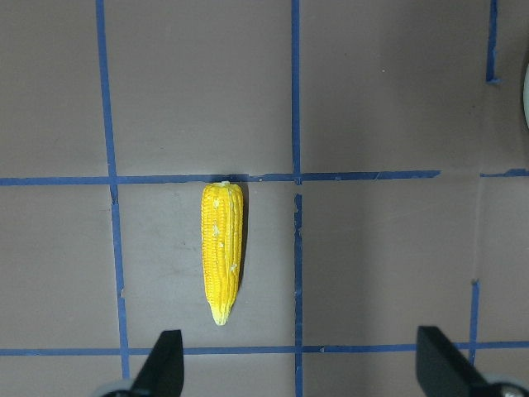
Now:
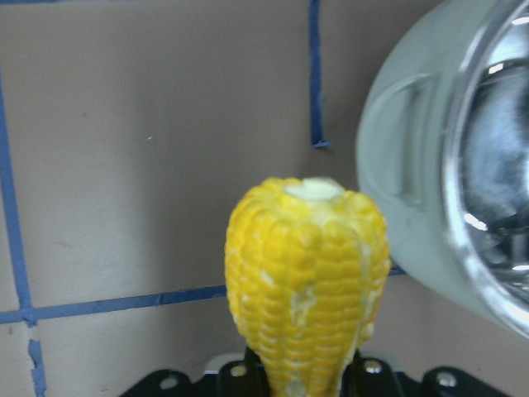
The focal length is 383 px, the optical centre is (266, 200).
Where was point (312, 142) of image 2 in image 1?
[487, 80]
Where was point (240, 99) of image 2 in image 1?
[443, 49]
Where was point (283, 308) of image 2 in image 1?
moved
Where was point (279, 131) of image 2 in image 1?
[466, 70]
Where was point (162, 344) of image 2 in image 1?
[374, 205]
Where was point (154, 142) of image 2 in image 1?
[387, 73]
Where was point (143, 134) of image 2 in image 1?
[381, 68]
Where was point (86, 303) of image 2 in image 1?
[332, 173]
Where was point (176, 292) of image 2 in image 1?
[388, 171]
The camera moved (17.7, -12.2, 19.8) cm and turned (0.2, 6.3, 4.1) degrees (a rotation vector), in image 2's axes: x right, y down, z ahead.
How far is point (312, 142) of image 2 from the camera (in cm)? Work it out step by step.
Match in image 1: (487, 80)
Lens distortion: small
With the camera's turn undone = (487, 80) rotated by (-0.2, -6.3, -4.1) degrees = (425, 75)
Parallax in x = 425 − 312 = 113 px
Pixels from centre = 425 − 266 = 159 px
Depth = (focal length × move right − pixels from centre × move ahead) ÷ parallax = (383 × 17.7 − 159 × 19.8) ÷ 113 = (6779.1 − 3148.2) ÷ 113 = 3630.9 ÷ 113 = 32.1 cm
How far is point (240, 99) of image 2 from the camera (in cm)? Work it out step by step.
Match in image 1: (443, 49)
Lens distortion: small
With the camera's turn undone = (443, 49) rotated by (-0.2, -6.3, -4.1) degrees = (384, 46)
Parallax in x = 384 − 240 = 144 px
Pixels from centre = 384 − 266 = 118 px
Depth = (focal length × move right − pixels from centre × move ahead) ÷ parallax = (383 × 17.7 − 118 × 19.8) ÷ 144 = (6779.1 − 2336.4) ÷ 144 = 4442.7 ÷ 144 = 30.9 cm
